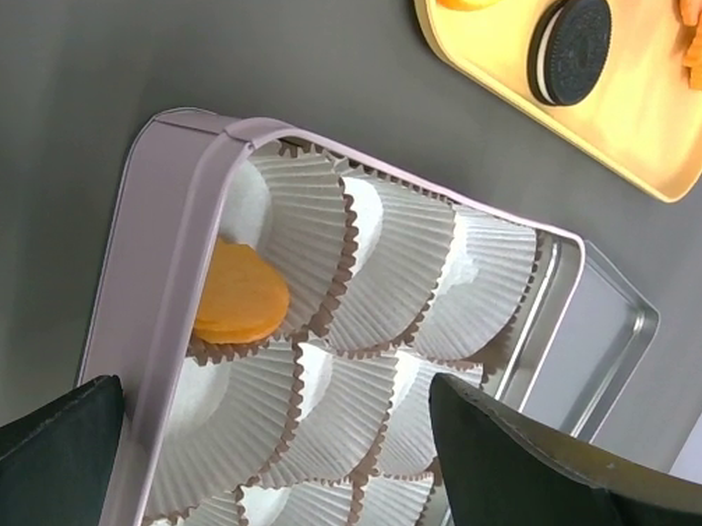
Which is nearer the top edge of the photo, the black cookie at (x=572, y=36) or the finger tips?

the black cookie at (x=572, y=36)

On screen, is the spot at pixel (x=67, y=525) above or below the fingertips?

below

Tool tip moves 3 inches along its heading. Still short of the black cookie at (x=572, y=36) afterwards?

yes

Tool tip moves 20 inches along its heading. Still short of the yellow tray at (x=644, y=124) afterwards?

no

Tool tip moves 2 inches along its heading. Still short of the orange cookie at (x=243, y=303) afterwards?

no

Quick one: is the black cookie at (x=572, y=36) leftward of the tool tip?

no

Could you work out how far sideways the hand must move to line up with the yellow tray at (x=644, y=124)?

right 8.7 inches

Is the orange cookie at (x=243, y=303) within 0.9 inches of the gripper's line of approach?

yes

